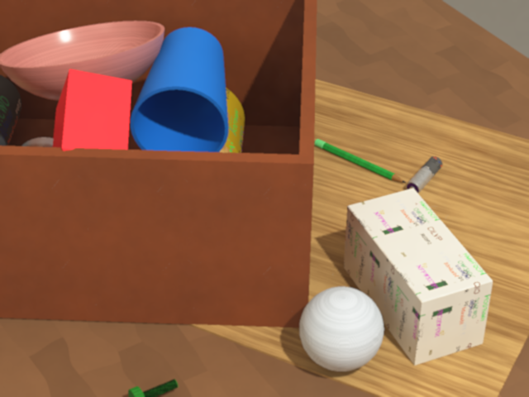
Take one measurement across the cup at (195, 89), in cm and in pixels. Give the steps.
Actual size ≈ 7.1 cm
Opposite edges: (142, 89), (225, 89)
Apparent size = 225 − 142 = 83 px
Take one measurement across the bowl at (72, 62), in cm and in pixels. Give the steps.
Actual size ≈ 13.5 cm
Opposite edges: (9, 77), (162, 41)
Apparent size = √((162 − 9)² + (77 − 41)²) = 157 px
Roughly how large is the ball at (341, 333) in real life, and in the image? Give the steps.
Actual size ≈ 6.5 cm
Opposite edges: (341, 287), (341, 370)
Apparent size = 370 − 287 = 83 px
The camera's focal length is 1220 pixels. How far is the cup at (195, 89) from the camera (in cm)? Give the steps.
Distance = focal length × actual size / apparent size = 1220 × 7.1 / 83 = 104.4 cm
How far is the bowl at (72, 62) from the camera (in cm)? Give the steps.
Distance = focal length × actual size / apparent size = 1220 × 13.5 / 157 = 104.9 cm
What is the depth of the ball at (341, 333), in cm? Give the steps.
Distance = focal length × actual size / apparent size = 1220 × 6.5 / 83 = 95.5 cm
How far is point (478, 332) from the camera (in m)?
0.99
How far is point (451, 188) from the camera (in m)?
1.17
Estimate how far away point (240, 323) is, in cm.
101.7
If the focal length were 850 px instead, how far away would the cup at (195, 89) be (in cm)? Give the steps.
Distance = focal length × actual size / apparent size = 850 × 7.1 / 83 = 72.7 cm
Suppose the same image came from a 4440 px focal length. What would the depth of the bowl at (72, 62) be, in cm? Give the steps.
Distance = focal length × actual size / apparent size = 4440 × 13.5 / 157 = 381.8 cm
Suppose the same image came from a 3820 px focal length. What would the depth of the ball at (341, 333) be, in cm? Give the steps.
Distance = focal length × actual size / apparent size = 3820 × 6.5 / 83 = 299.2 cm
